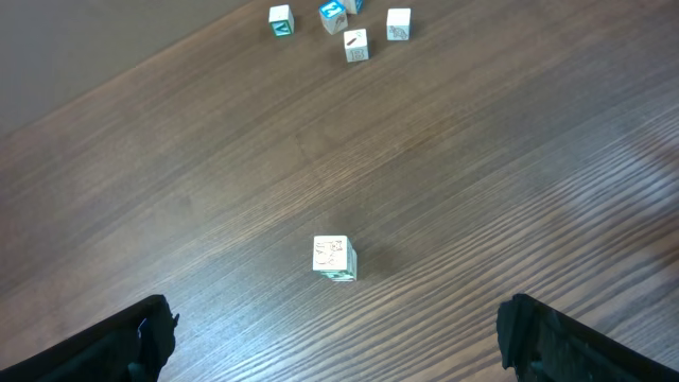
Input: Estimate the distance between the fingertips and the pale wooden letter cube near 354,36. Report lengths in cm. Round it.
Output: 45
